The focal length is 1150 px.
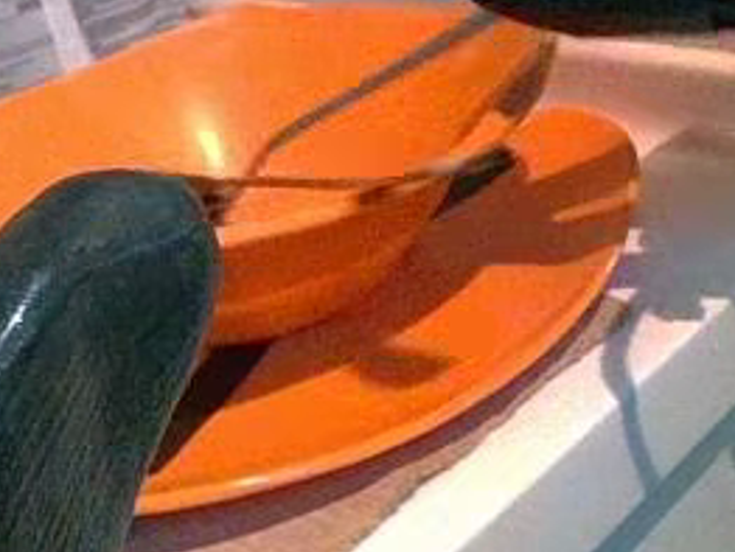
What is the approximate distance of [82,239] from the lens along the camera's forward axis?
0.082 meters

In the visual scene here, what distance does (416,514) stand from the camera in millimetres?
255

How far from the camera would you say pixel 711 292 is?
1.010 feet

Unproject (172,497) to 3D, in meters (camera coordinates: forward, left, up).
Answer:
(0.252, 0.040, -0.046)

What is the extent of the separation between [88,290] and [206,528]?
0.641ft

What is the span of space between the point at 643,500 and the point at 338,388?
3.61 inches

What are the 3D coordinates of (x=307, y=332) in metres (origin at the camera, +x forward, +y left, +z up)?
(0.320, 0.016, -0.015)

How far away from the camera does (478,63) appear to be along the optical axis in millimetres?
360

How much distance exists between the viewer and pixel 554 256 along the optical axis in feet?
1.055

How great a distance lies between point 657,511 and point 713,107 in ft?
0.452

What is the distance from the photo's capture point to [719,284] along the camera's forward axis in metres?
0.311

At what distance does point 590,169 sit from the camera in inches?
13.79

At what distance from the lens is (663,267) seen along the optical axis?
322 mm

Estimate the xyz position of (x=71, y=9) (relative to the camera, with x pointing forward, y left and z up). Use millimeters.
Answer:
(523, 135, 122)

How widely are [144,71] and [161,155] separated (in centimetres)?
3.6

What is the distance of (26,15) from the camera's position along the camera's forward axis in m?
0.507

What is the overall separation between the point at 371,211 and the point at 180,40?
0.184 m
